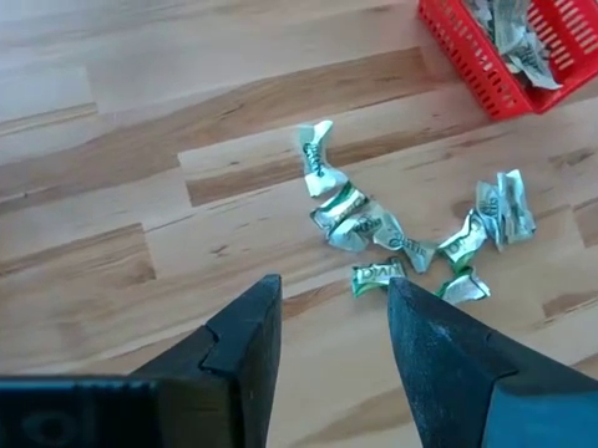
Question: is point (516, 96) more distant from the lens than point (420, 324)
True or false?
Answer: true

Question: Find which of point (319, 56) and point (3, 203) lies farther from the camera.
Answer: point (319, 56)

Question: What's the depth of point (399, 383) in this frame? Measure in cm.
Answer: about 31.7 centimeters

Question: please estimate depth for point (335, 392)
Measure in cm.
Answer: about 30.8 centimeters

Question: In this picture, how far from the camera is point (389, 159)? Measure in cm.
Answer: about 34.3 centimeters

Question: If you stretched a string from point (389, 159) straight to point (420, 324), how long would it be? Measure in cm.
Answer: about 27.6 centimeters

